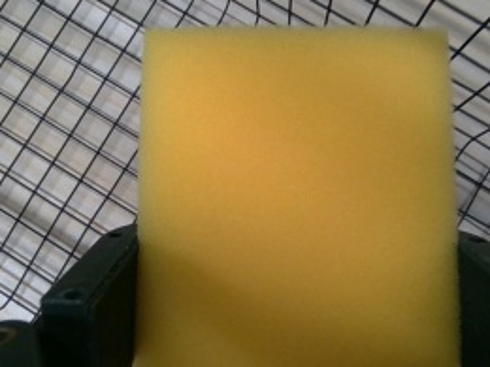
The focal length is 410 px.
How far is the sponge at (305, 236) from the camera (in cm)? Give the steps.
True size: about 6.6 cm
Opposite edges: (140, 236), (455, 236)
Size in the image = 455 - 140 = 315 px
Distance from the camera = focal length * true size / size in the image = 410 * 6.6 / 315 = 8.6 cm
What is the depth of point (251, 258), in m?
0.085
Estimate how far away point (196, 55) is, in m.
0.088
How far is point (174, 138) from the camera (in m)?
0.087
